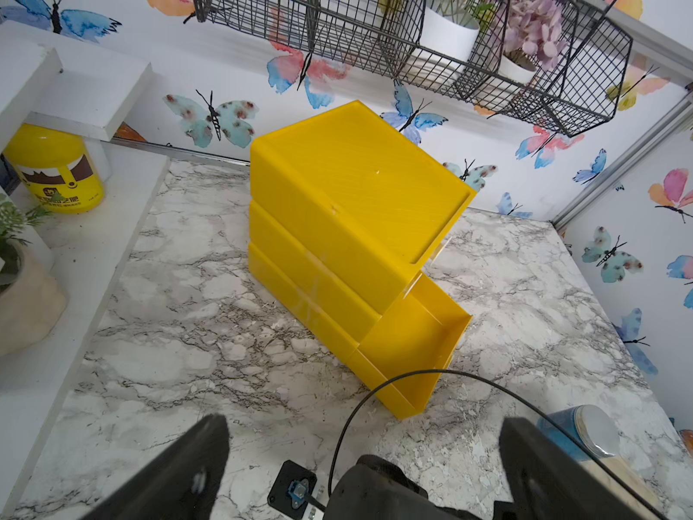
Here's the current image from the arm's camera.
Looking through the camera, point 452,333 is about 0.49 m away.
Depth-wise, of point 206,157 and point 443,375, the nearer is point 443,375.
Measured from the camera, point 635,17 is 0.47 m away.
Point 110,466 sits 0.31 m from the camera.
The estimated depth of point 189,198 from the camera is 0.52 m.
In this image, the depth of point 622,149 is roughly 0.68 m.
